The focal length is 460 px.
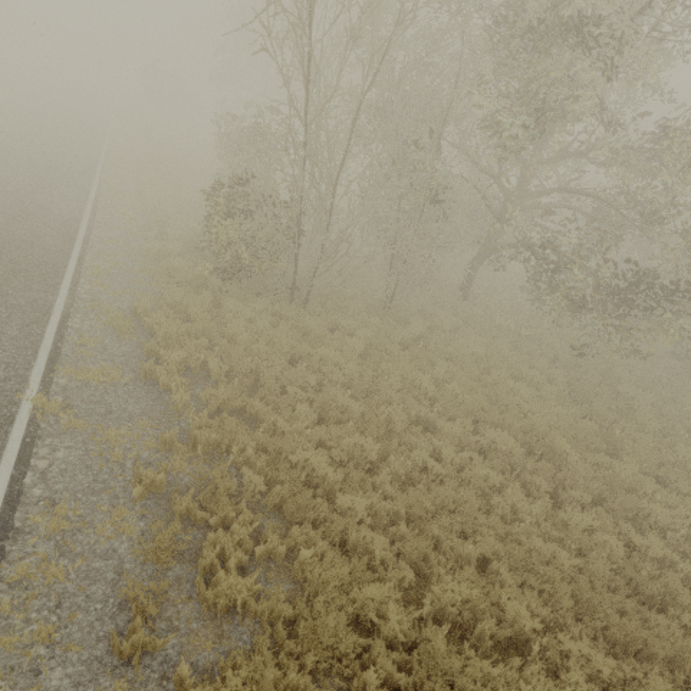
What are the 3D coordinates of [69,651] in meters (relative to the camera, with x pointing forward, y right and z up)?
(4.78, -2.87, -3.14)

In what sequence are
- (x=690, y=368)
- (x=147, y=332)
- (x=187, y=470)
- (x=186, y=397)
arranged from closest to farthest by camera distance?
(x=187, y=470) → (x=186, y=397) → (x=147, y=332) → (x=690, y=368)

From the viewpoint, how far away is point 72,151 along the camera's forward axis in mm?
21760

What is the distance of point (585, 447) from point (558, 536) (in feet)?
11.6

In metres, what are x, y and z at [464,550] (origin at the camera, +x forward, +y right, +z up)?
(7.46, 1.75, -3.06)

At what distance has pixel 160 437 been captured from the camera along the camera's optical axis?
23.8 feet

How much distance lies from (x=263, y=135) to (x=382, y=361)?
10.6 m

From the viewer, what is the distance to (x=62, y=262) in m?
11.5

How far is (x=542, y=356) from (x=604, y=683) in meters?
10.1

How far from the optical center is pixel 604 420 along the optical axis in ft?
43.5

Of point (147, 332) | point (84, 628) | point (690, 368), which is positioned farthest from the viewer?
point (690, 368)

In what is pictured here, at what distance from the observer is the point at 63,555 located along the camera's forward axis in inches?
218

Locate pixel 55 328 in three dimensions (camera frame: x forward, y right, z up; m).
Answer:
(8.99, -6.03, 0.37)

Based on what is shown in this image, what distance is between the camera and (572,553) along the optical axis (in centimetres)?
844

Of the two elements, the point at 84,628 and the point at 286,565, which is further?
the point at 286,565

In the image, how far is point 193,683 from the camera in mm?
4952

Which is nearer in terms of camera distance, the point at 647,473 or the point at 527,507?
the point at 527,507

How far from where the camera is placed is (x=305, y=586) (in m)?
6.24

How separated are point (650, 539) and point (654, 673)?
291 cm

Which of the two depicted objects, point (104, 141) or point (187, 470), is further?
point (104, 141)

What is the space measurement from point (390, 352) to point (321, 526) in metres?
6.12

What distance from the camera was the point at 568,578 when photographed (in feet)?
23.8

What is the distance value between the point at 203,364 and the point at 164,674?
19.2 feet
